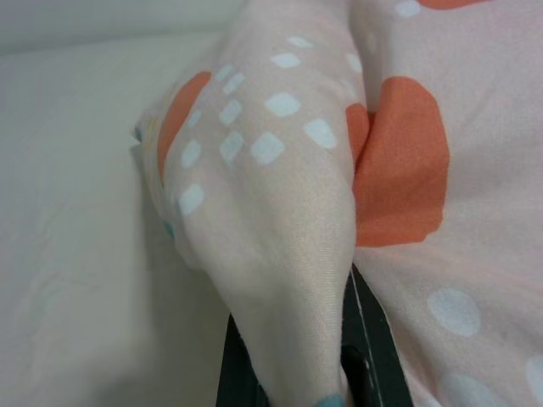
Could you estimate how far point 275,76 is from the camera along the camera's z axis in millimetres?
92

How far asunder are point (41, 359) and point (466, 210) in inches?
15.33

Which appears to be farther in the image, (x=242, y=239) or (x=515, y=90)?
(x=515, y=90)

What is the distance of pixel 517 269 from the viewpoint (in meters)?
0.09

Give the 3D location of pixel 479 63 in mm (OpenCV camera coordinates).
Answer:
(66, -44, 110)

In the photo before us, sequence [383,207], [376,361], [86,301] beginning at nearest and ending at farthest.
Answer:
[376,361], [383,207], [86,301]

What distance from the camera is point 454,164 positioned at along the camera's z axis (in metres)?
0.10

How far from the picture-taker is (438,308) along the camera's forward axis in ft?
0.26

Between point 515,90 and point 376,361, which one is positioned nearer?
point 376,361

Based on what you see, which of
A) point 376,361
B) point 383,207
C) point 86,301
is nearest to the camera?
point 376,361

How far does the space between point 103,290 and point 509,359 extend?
1.275 ft

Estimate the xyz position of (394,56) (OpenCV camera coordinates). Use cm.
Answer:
(3.9, -4.7, 11.2)

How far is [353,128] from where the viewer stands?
99 mm

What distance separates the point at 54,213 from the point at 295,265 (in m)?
0.47

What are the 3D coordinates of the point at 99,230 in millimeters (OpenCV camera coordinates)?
(-214, 37, 426)

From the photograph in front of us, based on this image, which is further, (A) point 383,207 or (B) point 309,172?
(A) point 383,207

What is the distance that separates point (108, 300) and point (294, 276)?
367 mm

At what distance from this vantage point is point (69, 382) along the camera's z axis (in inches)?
12.52

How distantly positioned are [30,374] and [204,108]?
354 millimetres

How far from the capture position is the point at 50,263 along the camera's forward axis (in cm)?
39.4

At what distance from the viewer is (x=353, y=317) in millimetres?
70

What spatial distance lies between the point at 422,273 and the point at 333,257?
0.04m

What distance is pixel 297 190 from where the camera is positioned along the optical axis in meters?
0.07
